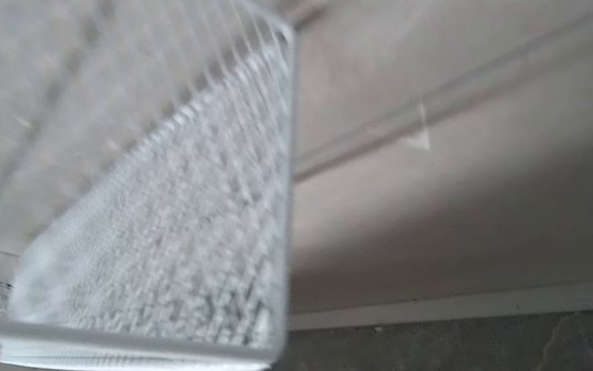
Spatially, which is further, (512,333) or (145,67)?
(512,333)

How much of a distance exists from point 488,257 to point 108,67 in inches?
10.71

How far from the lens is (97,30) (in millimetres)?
185

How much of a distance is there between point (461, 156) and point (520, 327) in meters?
0.187

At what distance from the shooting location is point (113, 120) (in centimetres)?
23.7

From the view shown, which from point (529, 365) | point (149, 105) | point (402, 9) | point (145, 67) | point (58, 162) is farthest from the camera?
point (529, 365)

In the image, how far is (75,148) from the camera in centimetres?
26.8

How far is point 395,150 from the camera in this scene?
9.13 inches

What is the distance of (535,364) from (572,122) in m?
0.203

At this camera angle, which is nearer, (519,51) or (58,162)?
(519,51)

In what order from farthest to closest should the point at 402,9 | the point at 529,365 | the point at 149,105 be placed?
the point at 529,365
the point at 149,105
the point at 402,9

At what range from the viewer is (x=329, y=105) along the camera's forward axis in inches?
8.17

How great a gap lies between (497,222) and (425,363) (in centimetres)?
16.2

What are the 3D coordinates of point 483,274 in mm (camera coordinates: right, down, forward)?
(145, 68, 350)

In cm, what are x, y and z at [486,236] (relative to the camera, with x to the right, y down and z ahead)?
(12.4, 3.3, 29.7)

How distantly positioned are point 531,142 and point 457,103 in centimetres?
4.4

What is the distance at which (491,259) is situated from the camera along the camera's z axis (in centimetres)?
32.6

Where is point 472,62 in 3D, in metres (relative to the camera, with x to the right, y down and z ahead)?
(0.065, -0.041, 0.177)

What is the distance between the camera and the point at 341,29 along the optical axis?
17.2 cm

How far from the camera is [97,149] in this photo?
0.263 m

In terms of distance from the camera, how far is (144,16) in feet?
0.575

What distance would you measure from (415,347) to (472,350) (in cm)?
5.4

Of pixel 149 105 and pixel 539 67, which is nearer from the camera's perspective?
pixel 539 67
